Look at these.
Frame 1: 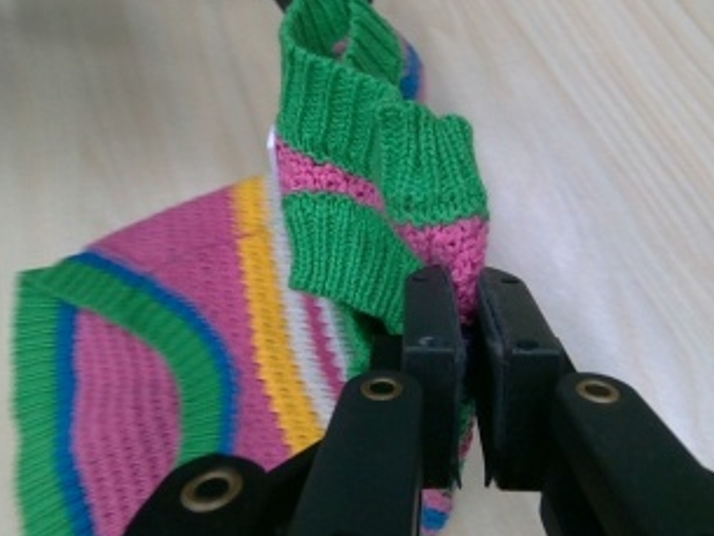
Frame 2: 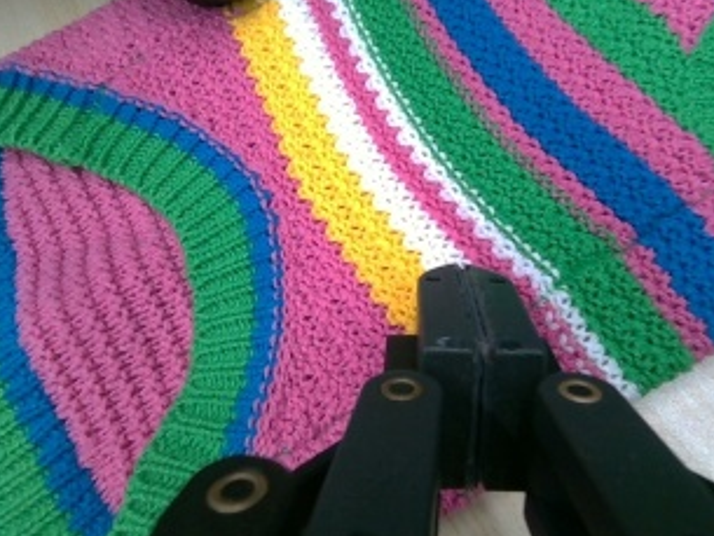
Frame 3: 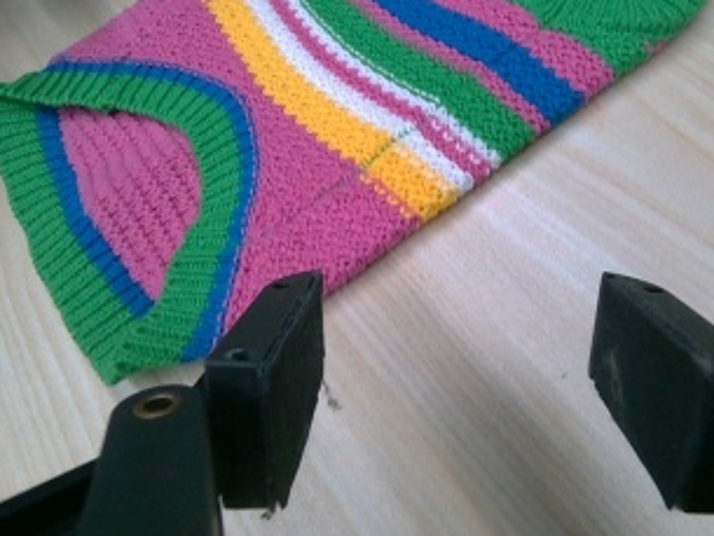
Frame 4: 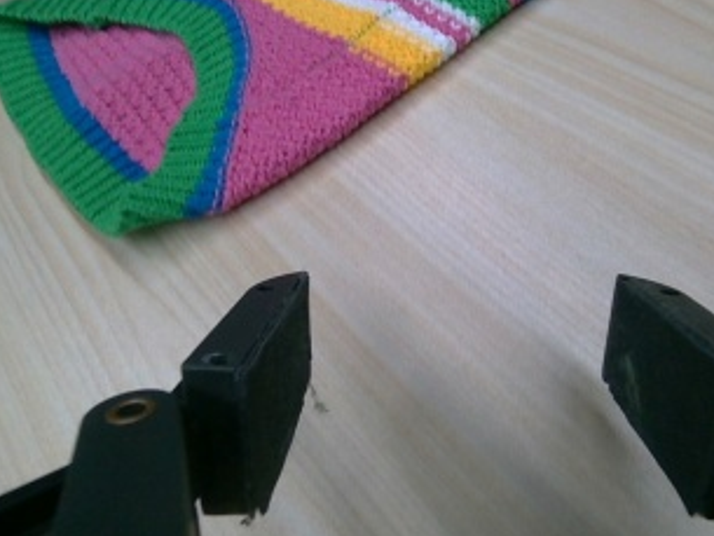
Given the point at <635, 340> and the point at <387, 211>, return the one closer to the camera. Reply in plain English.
Of the point at <635, 340> and the point at <387, 211>, the camera is closer to the point at <635, 340>.

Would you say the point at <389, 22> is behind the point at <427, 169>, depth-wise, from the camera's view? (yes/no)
yes

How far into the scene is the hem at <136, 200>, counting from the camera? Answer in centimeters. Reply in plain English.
From the lens, the hem at <136, 200> is about 15.2 centimetres away.

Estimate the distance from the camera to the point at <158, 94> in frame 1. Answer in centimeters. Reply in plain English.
The point at <158, 94> in frame 1 appears at a camera distance of 26.4 centimetres.

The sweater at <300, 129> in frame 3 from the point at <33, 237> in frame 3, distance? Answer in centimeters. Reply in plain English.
Straight-line distance, the sweater at <300, 129> in frame 3 to the point at <33, 237> in frame 3: 10.0 centimetres.

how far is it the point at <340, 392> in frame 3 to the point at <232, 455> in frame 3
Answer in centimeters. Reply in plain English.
Measured in 3D, the distance from the point at <340, 392> in frame 3 to the point at <232, 455> in frame 3 is 7.1 centimetres.

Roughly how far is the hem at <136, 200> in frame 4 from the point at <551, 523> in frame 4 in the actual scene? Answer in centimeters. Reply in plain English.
The real-world distance between the hem at <136, 200> in frame 4 and the point at <551, 523> in frame 4 is approximately 13.5 centimetres.

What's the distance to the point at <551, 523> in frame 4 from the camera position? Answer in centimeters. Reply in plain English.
From where the picture was taken, the point at <551, 523> in frame 4 is about 10.0 centimetres away.

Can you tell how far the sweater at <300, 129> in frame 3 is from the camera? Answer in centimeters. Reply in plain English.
The distance between the camera and the sweater at <300, 129> in frame 3 comes out to 17.3 centimetres.

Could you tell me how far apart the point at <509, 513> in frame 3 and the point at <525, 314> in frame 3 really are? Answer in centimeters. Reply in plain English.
The point at <509, 513> in frame 3 and the point at <525, 314> in frame 3 are 4.9 centimetres apart.

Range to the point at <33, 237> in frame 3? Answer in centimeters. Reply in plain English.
In camera coordinates, the point at <33, 237> in frame 3 has a depth of 18.7 centimetres.

